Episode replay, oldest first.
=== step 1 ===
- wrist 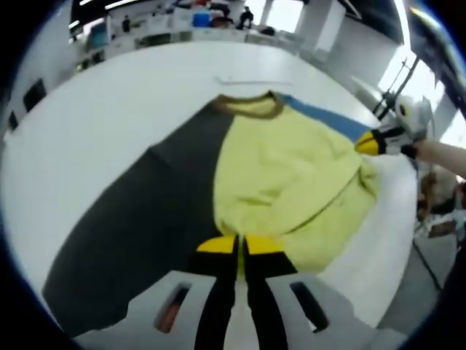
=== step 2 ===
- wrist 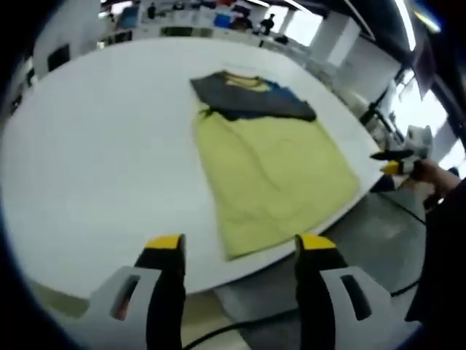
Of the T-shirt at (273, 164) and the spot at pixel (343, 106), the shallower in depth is the T-shirt at (273, 164).
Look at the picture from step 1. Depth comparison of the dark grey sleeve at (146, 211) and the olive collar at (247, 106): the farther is the olive collar.
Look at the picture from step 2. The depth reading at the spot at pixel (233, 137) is 0.254 m.
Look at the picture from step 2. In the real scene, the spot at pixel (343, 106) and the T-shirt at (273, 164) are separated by 0.753 m, point to point.
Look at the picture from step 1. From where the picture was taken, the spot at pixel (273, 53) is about 0.659 m away.
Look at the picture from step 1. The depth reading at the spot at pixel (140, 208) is 0.127 m.
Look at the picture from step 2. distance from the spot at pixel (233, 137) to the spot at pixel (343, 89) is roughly 5.373 m
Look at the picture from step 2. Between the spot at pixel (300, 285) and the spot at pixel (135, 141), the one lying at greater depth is the spot at pixel (135, 141).
